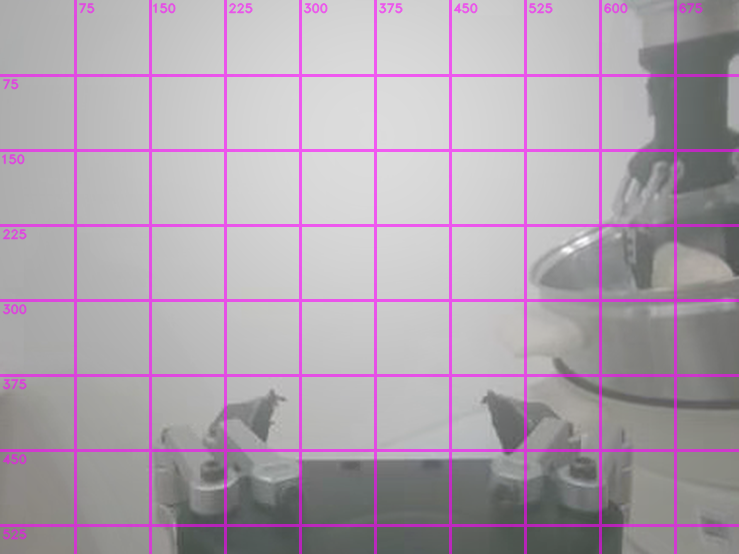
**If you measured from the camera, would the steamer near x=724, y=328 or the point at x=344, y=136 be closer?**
steamer near x=724, y=328

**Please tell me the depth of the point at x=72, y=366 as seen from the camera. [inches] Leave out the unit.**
26.7

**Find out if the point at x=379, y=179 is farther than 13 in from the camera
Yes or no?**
Yes

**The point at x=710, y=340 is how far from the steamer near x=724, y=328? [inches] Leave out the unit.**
0.4

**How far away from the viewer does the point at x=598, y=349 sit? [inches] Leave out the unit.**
14.4

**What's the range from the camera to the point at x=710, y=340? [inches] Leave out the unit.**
11.9

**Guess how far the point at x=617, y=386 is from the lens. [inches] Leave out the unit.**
14.1

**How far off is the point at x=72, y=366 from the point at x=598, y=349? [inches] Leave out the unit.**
23.9

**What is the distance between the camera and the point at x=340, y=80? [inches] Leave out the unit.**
25.3

